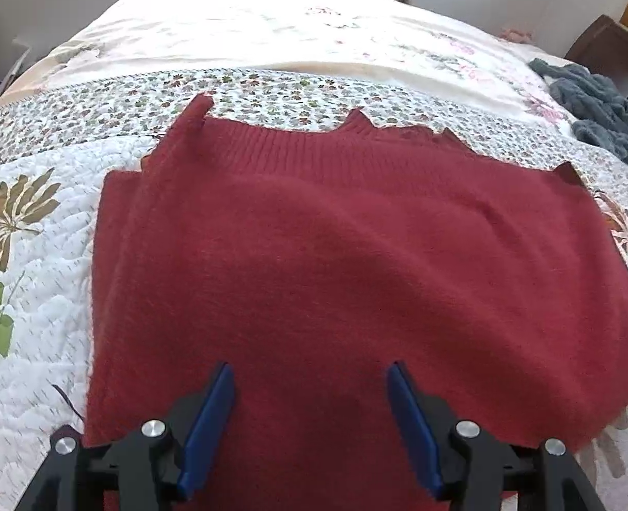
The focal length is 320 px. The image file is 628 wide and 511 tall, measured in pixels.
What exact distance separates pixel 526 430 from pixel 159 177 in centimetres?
25.8

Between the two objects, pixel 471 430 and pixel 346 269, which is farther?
pixel 346 269

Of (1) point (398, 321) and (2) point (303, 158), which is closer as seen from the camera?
(1) point (398, 321)

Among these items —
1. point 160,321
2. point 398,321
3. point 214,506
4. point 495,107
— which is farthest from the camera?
point 495,107

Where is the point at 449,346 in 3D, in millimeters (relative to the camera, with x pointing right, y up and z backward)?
(69, -45, -146)

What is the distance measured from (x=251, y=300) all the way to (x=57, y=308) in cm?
12.1

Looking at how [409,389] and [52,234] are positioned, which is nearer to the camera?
[409,389]

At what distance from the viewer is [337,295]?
15.2cm

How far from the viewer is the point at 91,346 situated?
13.5 centimetres

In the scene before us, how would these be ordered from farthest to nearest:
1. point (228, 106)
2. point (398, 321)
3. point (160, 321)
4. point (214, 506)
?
point (228, 106)
point (398, 321)
point (160, 321)
point (214, 506)

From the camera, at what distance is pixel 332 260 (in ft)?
0.53

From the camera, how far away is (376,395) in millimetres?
126

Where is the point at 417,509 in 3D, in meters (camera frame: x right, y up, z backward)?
(0.046, -0.108, -0.099)

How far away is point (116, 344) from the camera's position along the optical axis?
0.11m

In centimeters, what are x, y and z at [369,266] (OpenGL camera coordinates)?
(2.8, -0.5, -16.2)

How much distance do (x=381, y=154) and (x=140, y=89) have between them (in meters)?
0.29

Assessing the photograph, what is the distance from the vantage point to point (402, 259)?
0.17m

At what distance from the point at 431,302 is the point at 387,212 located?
7.2 cm

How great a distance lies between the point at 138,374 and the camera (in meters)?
0.11

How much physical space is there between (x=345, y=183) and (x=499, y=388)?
162mm

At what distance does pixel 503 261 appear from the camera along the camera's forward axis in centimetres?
19.6

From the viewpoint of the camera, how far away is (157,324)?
124 mm

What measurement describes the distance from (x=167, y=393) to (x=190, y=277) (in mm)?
58
